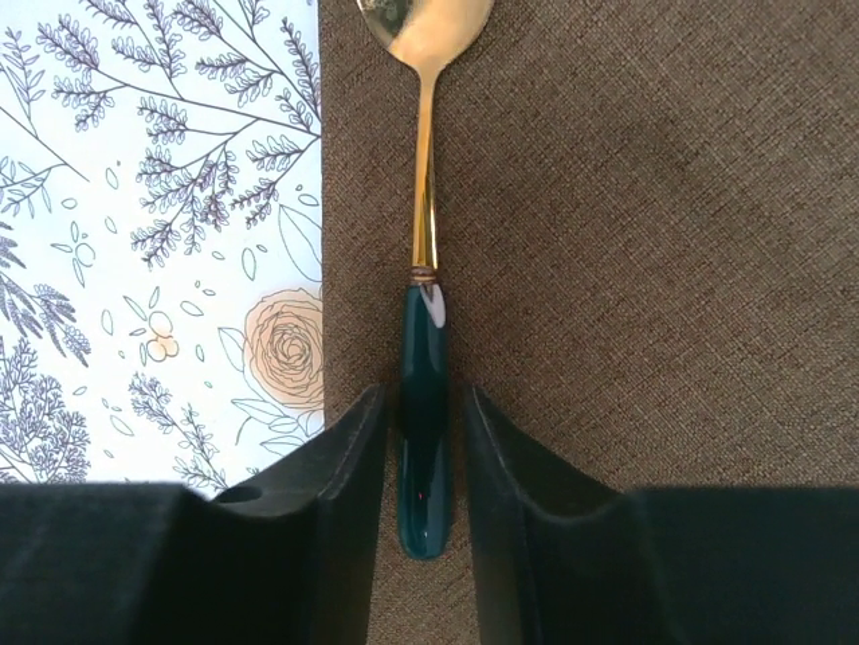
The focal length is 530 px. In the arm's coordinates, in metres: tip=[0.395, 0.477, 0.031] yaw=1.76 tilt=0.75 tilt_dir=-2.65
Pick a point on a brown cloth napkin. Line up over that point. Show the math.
Brown cloth napkin: pixel (648, 157)
Where the gripper would land: (425, 396)
Gap right in the picture: about 0.055 m
Gap up in the picture: about 0.064 m
Picture right, in the arm's axes = (cos(yaw), sin(yaw)) = (cos(1.76), sin(1.76)) = (-0.188, 0.982)
Picture up, in the arm's axes = (-sin(yaw), cos(yaw)) = (-0.982, -0.188)
Move = gap right * picture right + gap up * picture up = 0.055 * (-0.188, 0.982) + 0.064 * (-0.982, -0.188) = (-0.073, 0.042) m
Goal = tip + move = (0.395, 0.477) + (-0.073, 0.042) = (0.322, 0.519) m
Distance to move = sqrt((-0.073)^2 + 0.042^2) = 0.084 m
Lined up before the move (within 0.02 m)? 0.084 >= 0.02, so no
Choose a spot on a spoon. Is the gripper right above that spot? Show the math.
Spoon: pixel (424, 32)
Where the gripper would land: (425, 396)
Gap right in the picture: about 0.000 m
Gap up in the picture: about 0.095 m
Picture right, in the arm's axes = (cos(yaw), sin(yaw)) = (cos(1.76), sin(1.76)) = (-0.188, 0.982)
Picture up, in the arm's axes = (-sin(yaw), cos(yaw)) = (-0.982, -0.188)
Move = gap right * picture right + gap up * picture up = 0.000 * (-0.188, 0.982) + 0.095 * (-0.982, -0.188) = (-0.093, -0.018) m
Goal = tip + move = (0.395, 0.477) + (-0.093, -0.018) = (0.302, 0.459) m
Distance to move = sqrt((-0.093)^2 + (-0.018)^2) = 0.095 m
Lined up (within 0.02 m)? 0.095 >= 0.02, so no
